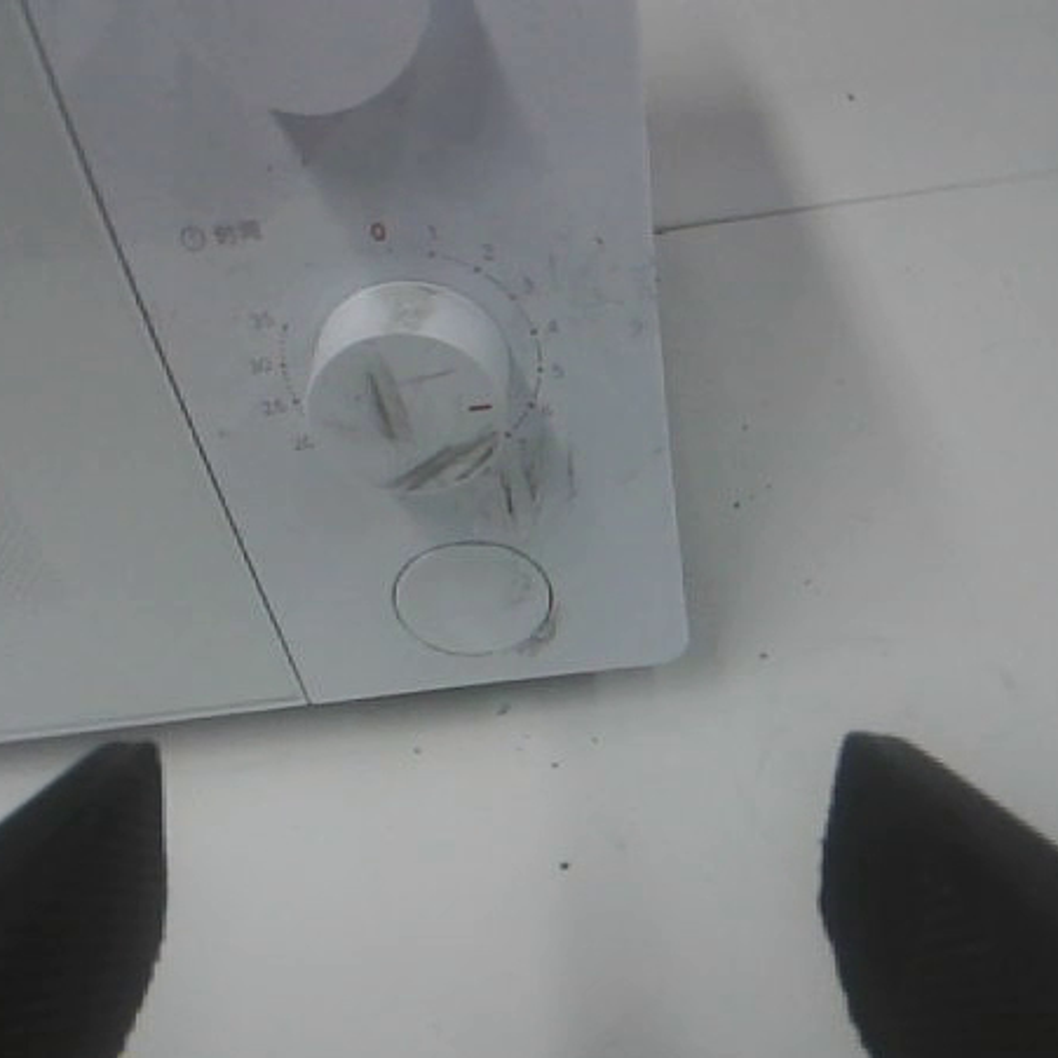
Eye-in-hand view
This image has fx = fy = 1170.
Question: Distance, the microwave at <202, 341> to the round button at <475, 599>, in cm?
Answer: approx. 8.3 centimetres

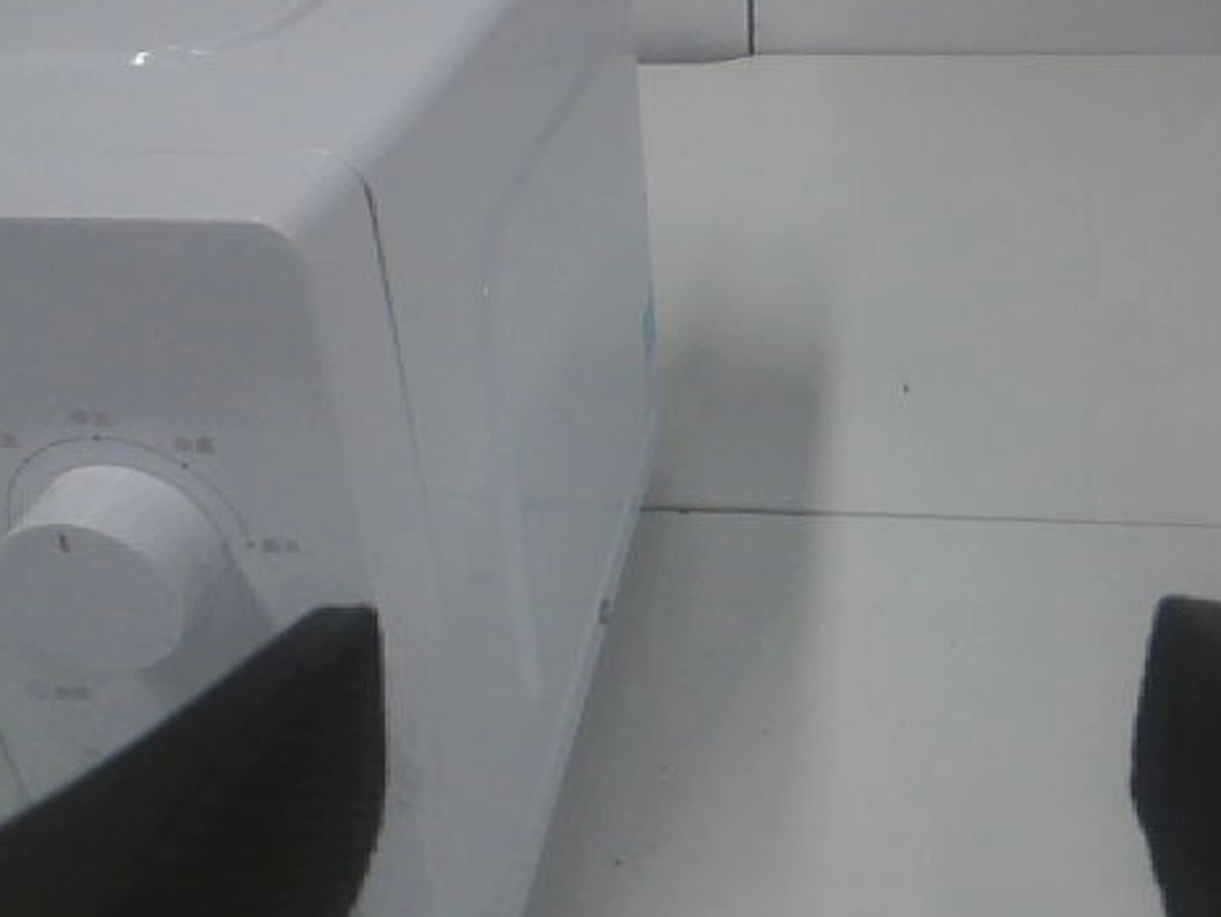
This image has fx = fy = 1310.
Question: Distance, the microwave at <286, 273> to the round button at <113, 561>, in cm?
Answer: approx. 6.4 centimetres

